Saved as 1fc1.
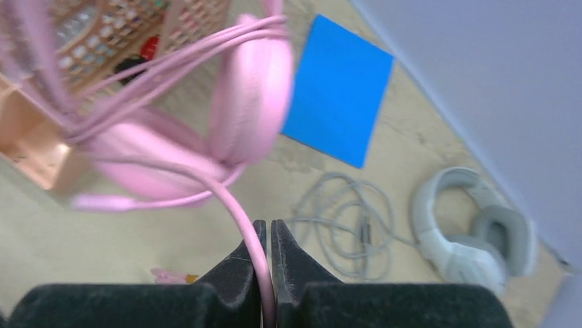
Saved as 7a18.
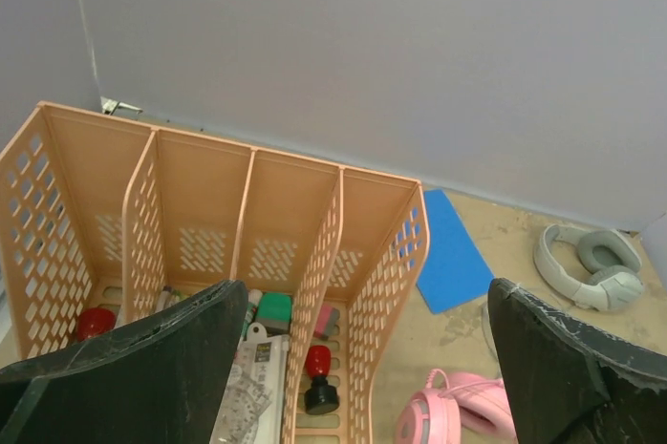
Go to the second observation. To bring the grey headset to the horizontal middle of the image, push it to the left.
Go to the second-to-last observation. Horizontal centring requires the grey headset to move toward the left.
